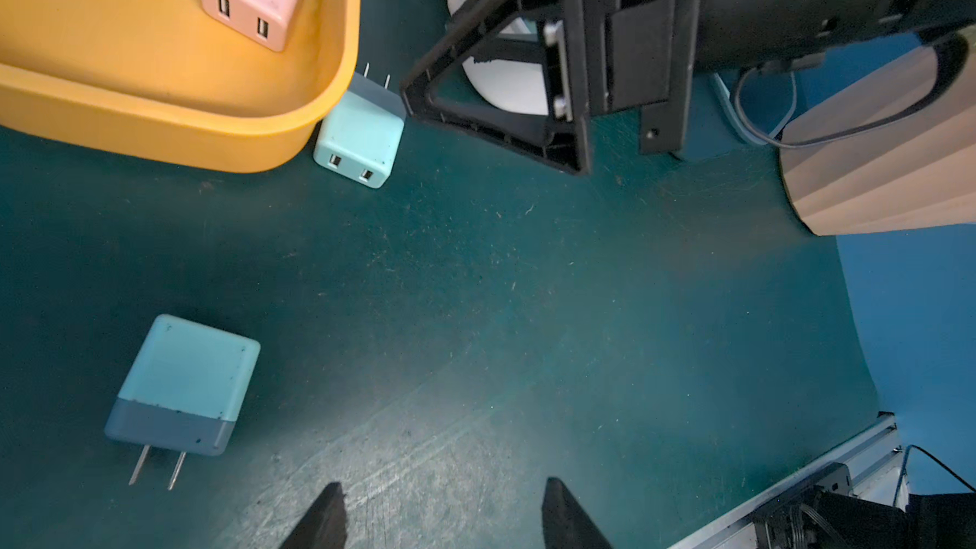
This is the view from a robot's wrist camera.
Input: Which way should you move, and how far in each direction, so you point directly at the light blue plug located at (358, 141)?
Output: Go 0.044m left and 0.059m up.
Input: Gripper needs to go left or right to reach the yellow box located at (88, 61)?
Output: It's left for the yellow box.
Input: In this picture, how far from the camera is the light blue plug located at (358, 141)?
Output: The depth is 0.186m.
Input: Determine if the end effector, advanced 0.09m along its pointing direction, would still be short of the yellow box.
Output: Yes
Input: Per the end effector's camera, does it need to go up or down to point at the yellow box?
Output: Move up in the image.
